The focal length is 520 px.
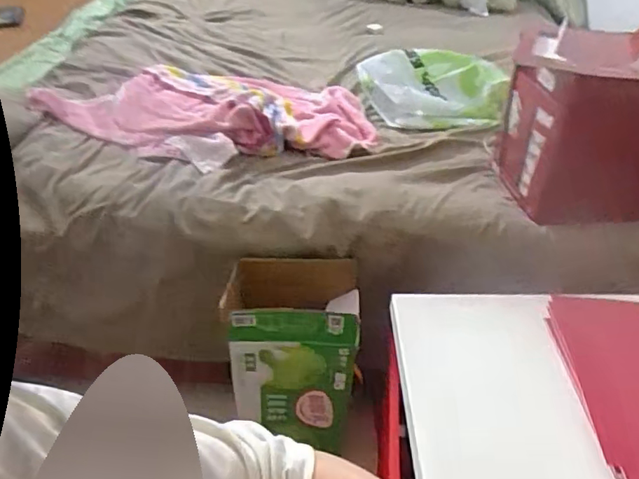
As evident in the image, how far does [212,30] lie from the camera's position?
1.552 metres

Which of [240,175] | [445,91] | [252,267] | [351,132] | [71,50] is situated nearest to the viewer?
[252,267]

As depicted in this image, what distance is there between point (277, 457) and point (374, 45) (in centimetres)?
133.3

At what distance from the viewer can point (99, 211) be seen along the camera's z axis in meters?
0.833

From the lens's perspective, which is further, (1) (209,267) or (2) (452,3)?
(2) (452,3)

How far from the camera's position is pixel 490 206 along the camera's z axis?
0.820m

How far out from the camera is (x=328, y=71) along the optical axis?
126.6cm

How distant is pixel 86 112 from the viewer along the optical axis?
3.443ft

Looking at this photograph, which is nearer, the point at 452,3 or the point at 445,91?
the point at 445,91

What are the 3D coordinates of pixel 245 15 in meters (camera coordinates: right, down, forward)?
(-0.232, -0.702, 1.647)

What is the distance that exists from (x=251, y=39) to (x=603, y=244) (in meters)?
1.054

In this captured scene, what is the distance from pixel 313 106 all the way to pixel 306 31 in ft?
1.594

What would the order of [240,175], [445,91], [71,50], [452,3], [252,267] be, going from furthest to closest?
[452,3], [71,50], [445,91], [240,175], [252,267]

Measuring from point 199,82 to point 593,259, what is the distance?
84.2 cm

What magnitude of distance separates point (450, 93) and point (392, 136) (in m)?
0.192

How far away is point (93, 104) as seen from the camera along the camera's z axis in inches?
42.07

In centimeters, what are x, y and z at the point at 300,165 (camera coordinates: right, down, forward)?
(-3.5, -13.5, 95.6)

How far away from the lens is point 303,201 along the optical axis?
823mm

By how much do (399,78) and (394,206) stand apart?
0.428 metres

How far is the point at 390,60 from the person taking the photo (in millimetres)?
1147

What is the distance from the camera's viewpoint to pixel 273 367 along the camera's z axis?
2.546 feet

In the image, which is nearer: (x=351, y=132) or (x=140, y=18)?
(x=351, y=132)

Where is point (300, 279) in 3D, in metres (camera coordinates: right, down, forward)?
(-0.029, 0.062, 0.808)
